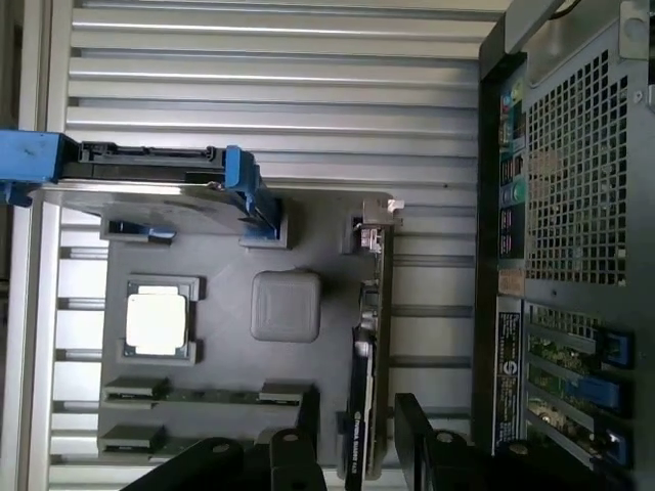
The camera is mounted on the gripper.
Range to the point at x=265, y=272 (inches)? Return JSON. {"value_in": 6.8}
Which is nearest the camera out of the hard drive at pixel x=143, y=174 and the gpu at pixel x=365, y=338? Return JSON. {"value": "hard drive"}
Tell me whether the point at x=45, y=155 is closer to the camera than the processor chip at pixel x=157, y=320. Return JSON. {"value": true}
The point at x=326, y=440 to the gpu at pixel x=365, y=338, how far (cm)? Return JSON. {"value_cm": 11.3}
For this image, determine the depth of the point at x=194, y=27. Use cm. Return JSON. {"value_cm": 32.3}
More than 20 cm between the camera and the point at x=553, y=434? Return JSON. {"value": true}
